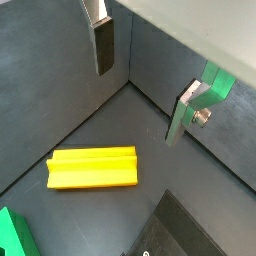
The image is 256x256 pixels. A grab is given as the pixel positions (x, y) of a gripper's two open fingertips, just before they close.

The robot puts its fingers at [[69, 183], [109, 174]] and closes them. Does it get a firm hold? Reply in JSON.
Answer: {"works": false, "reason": "too_narrow"}

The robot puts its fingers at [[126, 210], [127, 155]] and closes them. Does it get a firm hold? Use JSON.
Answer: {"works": false, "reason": "off_balance"}

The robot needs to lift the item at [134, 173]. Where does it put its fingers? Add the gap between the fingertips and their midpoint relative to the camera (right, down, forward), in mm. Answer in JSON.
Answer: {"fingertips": [[90, 207], [97, 153]], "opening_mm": 76, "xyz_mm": [-55, 66, 278]}

